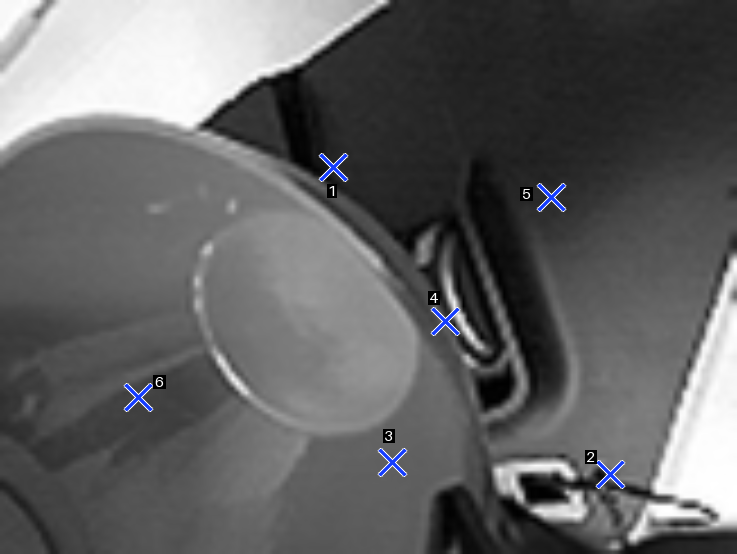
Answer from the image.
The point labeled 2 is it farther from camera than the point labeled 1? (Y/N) N
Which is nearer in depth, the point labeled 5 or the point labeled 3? Of the point labeled 5 and the point labeled 3, the one in front from the camera's view is the point labeled 3.
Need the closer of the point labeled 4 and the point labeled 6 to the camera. Of the point labeled 4 and the point labeled 6, the shallower in depth is the point labeled 4.
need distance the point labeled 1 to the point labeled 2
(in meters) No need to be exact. From the point labeled 1 to the point labeled 2 it is 0.41 meters.
